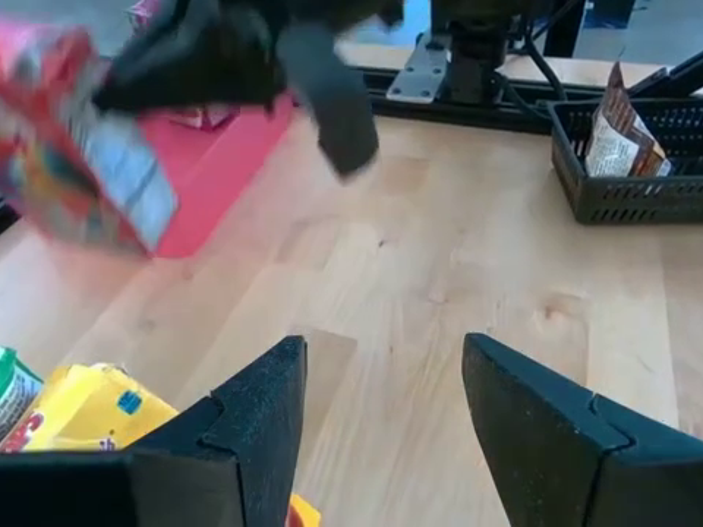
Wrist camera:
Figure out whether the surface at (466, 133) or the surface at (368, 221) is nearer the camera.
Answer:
The surface at (368, 221)
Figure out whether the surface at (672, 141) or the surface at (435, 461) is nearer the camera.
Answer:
The surface at (435, 461)
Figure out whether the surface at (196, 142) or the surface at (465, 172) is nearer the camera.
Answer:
The surface at (465, 172)
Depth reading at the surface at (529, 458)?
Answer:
About 76 mm
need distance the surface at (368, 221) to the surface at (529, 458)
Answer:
About 327 mm
